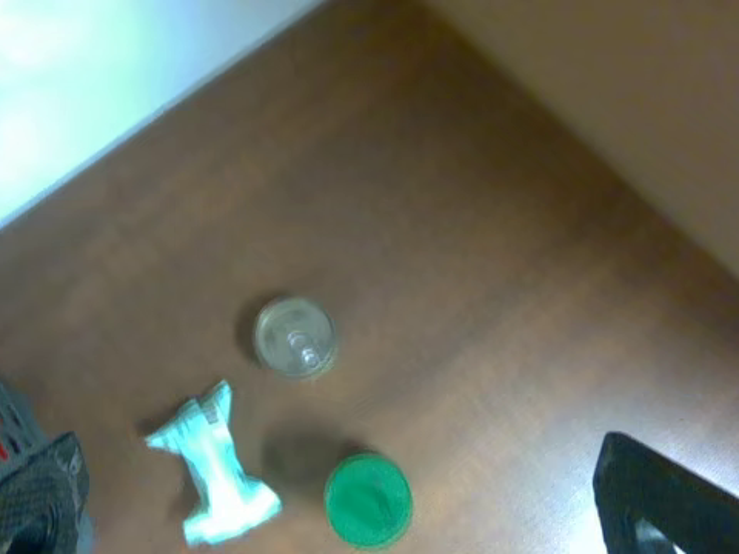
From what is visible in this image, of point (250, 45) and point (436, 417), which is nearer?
point (436, 417)

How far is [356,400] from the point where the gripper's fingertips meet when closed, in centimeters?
38.9

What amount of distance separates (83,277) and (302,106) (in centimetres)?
30.2

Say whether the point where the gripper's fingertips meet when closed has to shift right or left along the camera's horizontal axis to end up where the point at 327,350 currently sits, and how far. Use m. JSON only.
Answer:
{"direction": "left", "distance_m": 0.034}

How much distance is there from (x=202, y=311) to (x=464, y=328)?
0.859 ft

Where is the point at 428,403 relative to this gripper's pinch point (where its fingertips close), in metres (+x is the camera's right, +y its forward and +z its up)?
(0.061, 0.379, -0.085)

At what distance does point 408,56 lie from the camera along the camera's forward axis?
1.926 ft

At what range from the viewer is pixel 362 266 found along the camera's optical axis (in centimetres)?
51.2

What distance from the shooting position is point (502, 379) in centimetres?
48.1

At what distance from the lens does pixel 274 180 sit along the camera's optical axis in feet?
1.771

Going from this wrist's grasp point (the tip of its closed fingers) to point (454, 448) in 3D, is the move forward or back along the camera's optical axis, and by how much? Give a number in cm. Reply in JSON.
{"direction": "forward", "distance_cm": 36.8}

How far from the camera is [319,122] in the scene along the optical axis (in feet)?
1.840

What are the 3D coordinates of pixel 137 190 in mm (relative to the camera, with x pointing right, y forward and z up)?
(-255, 536, 96)

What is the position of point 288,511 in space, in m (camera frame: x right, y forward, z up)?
(-0.073, 0.446, -0.212)

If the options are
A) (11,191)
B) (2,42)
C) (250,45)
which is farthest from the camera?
(250,45)

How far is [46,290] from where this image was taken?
50.3cm

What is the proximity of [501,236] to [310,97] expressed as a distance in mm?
266

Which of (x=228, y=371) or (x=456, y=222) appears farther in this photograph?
(x=456, y=222)

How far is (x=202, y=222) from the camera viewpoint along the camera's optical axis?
1.724 feet

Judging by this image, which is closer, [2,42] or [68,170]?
[2,42]

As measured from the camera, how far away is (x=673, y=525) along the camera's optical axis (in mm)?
75

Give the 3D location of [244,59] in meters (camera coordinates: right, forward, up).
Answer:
(-0.150, 0.586, 0.260)

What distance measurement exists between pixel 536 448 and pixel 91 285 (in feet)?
1.536

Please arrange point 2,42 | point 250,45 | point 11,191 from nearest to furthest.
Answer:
point 2,42, point 11,191, point 250,45

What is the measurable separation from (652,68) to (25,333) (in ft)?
2.101

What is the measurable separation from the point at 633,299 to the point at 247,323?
38.3 cm

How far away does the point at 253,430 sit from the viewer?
46.6 cm
